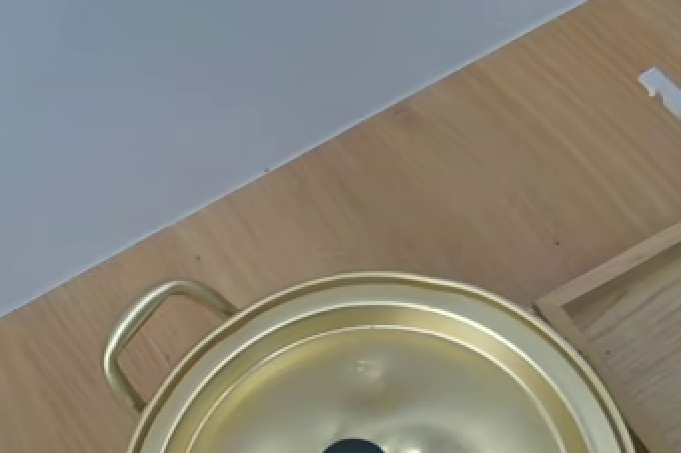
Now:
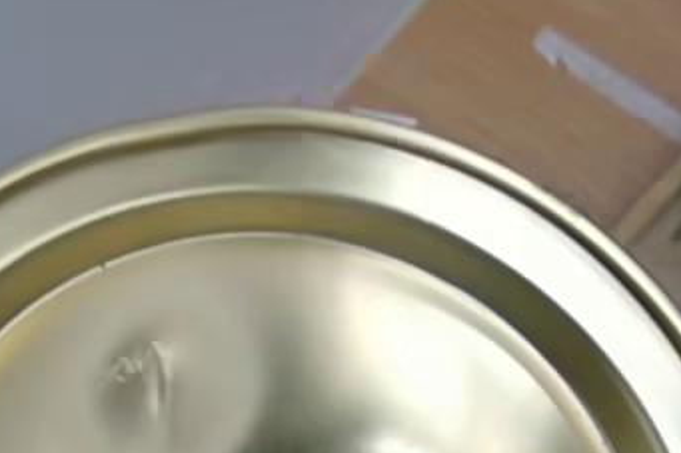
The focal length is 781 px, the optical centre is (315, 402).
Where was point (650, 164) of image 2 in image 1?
out of view
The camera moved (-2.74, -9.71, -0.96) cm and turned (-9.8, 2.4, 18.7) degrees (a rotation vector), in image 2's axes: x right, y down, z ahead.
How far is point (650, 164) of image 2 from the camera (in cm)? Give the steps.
Match in image 1: out of view, so can't triangulate
Estimated depth ≈ 34.1 cm
